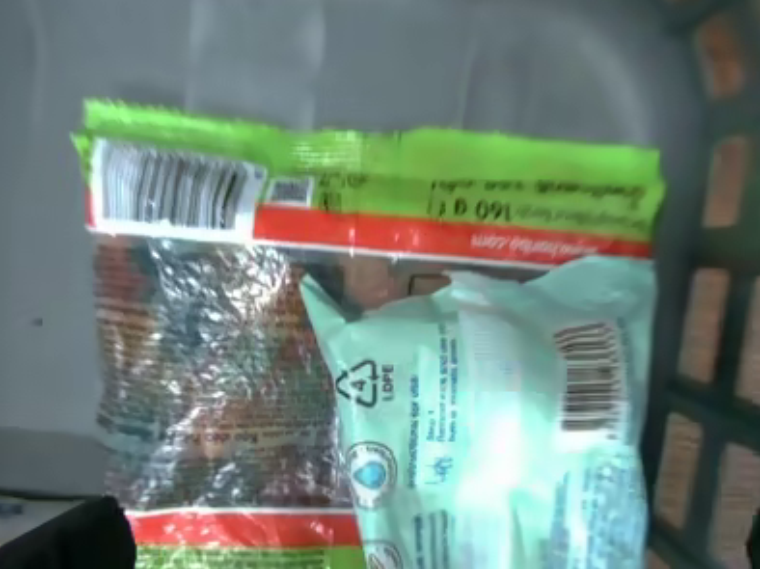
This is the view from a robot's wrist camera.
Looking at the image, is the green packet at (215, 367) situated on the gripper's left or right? left
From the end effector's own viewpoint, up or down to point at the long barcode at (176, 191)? up
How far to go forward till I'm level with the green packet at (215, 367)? 62 mm
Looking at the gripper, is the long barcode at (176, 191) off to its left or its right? left
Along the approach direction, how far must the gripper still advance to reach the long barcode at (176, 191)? 77 mm
